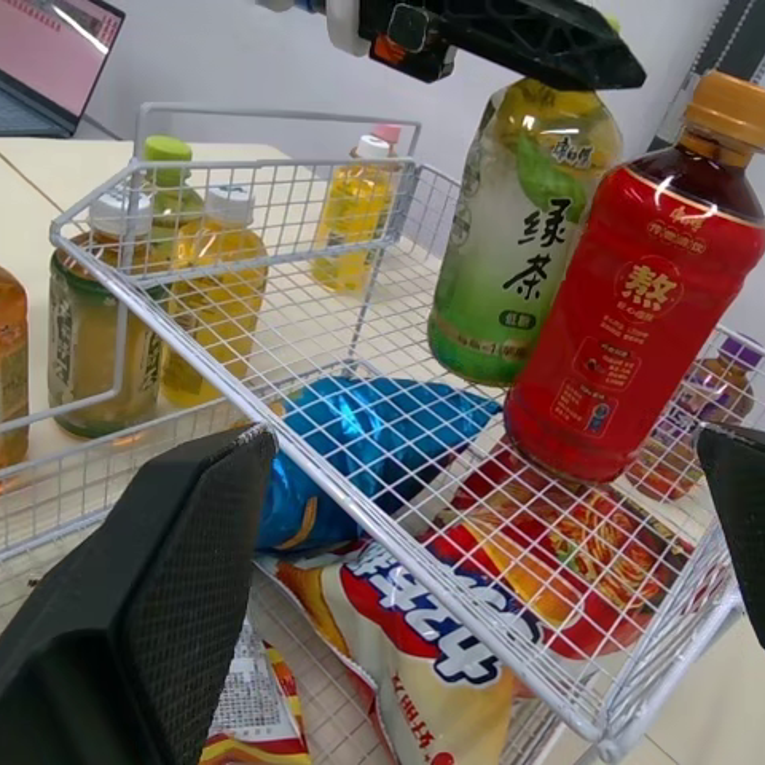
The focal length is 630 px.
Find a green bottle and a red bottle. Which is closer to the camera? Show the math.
Green bottle: at (518, 238), depth ≈ 23.9 cm
Red bottle: at (630, 302), depth ≈ 20.7 cm
Depths: 20.7 < 23.9
Closer to the camera: red bottle
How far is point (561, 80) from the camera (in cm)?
21.3
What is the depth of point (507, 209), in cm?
23.6
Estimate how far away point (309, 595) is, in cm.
29.0
